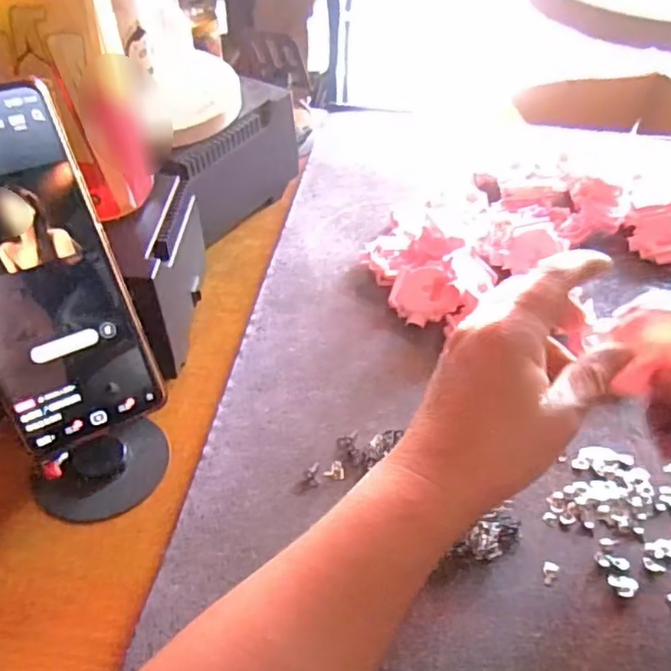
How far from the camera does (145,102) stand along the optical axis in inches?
19.34

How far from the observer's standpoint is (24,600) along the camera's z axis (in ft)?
0.970

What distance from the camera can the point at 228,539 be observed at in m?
0.322

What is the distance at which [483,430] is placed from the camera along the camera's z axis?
0.255 m

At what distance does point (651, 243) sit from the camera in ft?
1.764

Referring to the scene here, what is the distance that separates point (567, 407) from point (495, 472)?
44 millimetres

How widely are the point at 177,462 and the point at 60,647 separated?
0.124m

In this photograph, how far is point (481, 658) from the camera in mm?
273

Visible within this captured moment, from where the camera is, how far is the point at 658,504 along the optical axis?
0.343m

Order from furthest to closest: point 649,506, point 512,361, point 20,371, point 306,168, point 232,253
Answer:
point 306,168, point 232,253, point 649,506, point 20,371, point 512,361

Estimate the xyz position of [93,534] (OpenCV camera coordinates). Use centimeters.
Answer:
(-13.9, 11.5, 32.7)

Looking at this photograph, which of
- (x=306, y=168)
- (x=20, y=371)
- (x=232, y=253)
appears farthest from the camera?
(x=306, y=168)

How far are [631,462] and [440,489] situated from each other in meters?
0.179

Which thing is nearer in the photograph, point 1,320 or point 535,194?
point 1,320

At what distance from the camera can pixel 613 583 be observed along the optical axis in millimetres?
304

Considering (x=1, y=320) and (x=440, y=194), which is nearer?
(x=1, y=320)

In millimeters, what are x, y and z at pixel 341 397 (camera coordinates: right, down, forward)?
(4, 45, 402)

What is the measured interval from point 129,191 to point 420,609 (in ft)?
1.037

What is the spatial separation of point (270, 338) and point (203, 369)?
0.183 ft

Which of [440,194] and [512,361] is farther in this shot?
[440,194]

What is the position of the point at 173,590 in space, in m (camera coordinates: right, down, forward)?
(-0.085, 0.135, 0.295)

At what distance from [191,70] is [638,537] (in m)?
0.489

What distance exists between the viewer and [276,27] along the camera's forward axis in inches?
41.60
